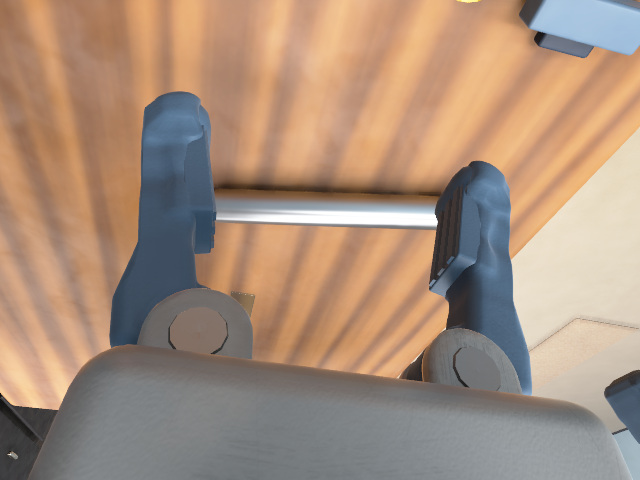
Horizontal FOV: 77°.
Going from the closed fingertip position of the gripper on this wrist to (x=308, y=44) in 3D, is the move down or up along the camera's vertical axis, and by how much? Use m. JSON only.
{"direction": "up", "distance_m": 0.086}

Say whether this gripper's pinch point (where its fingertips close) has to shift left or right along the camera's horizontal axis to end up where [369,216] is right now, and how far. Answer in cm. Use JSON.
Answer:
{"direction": "right", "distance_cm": 3.2}

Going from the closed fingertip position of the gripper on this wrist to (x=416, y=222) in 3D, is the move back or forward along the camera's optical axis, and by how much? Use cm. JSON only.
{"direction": "forward", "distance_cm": 17.4}

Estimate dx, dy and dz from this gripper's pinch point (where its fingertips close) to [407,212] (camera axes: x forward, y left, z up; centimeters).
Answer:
(17.1, -6.0, -0.5)

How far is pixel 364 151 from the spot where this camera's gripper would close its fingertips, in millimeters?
165

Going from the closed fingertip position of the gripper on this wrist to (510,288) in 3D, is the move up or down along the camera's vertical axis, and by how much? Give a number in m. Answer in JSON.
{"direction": "down", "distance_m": 0.036}

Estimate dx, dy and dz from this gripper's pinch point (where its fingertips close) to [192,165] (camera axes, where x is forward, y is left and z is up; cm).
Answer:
(-2.9, 3.3, -0.8)

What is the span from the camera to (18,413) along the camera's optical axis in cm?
161.8

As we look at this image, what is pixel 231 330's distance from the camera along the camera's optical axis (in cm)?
6.7

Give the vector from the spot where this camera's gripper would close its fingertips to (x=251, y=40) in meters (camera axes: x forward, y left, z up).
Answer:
(0.105, 0.043, 0.088)

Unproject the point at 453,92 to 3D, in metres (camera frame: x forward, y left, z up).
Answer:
(0.245, -0.082, 0.090)

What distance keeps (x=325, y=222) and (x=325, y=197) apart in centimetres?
1.8

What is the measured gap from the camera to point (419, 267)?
375 mm

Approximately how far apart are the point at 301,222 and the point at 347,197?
1.52 inches

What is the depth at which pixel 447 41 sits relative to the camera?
223 millimetres

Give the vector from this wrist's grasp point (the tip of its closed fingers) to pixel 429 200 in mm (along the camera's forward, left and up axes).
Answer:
(174, -77, 4)

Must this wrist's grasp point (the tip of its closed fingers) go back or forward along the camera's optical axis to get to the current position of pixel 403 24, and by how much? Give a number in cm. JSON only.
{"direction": "forward", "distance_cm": 9.7}

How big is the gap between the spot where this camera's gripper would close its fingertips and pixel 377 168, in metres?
0.176

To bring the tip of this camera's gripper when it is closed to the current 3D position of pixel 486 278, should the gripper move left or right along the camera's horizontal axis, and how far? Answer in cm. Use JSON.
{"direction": "right", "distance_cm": 3.5}

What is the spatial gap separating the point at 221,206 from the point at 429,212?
151mm
